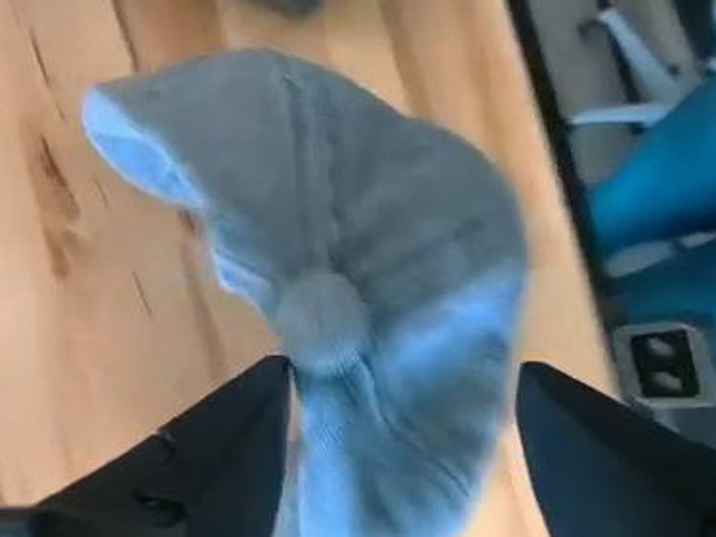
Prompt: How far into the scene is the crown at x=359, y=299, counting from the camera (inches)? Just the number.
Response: 5.0

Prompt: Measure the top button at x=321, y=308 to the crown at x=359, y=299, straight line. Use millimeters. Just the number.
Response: 9

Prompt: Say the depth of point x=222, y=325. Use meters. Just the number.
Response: 0.246

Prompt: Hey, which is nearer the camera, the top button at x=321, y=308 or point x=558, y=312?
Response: top button at x=321, y=308

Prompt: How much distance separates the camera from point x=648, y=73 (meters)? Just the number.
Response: 1.864

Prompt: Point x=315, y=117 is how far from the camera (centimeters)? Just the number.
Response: 14.1

